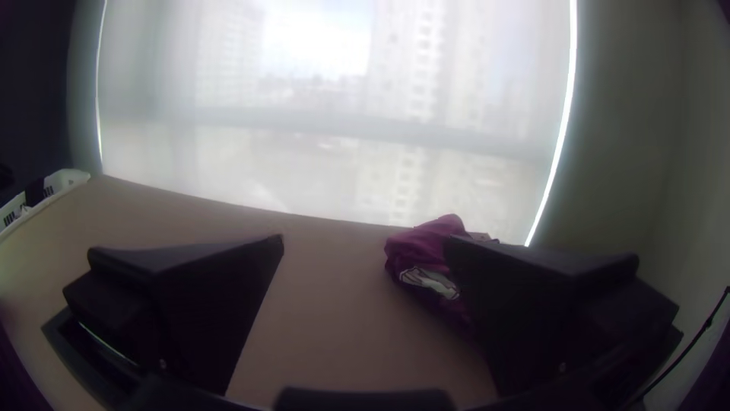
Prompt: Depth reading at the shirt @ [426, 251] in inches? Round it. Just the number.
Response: 15

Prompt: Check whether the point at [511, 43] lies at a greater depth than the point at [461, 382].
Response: yes

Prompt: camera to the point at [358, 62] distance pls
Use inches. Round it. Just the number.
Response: 25

